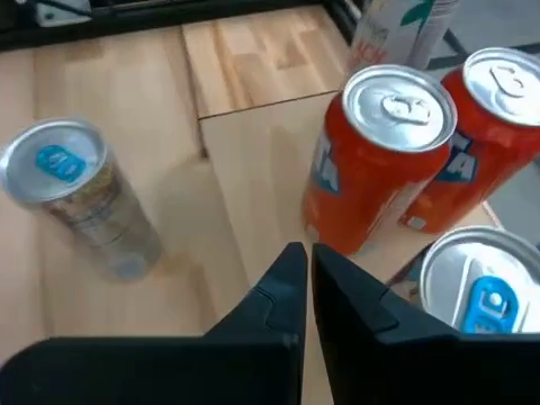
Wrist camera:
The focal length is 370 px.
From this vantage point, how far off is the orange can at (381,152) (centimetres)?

16.2 cm.

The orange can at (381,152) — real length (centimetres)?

12.2 cm.

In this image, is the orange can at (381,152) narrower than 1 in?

No.

